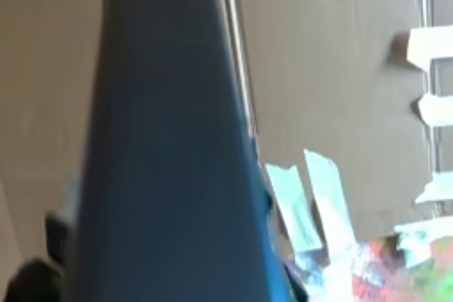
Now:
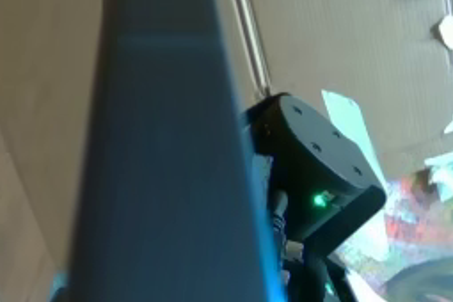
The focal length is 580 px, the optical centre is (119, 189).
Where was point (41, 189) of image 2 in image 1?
[26, 212]
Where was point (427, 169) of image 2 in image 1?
[396, 235]
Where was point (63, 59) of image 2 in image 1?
[62, 90]
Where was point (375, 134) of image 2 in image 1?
[350, 196]
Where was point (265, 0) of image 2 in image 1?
[260, 59]
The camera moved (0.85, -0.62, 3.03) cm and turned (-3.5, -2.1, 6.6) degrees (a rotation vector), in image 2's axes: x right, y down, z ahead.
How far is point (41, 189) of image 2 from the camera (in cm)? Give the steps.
Same point in image 1: (26, 212)
Lens distortion: small
Without the rotation = (26, 212) rotated by (3.5, 2.1, -6.6) degrees = (49, 186)
Disparity in x = 49 - 41 = 8 px, too small to triangulate
Estimated depth ≈ 100.6 cm
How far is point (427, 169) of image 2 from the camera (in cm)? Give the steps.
Same point in image 1: (396, 235)
Lens distortion: small
Without the rotation = (396, 235) rotated by (3.5, 2.1, -6.6) degrees = (424, 166)
Disparity in x = 424 - 427 = -3 px, too small to triangulate
Estimated depth ≈ 100.0 cm
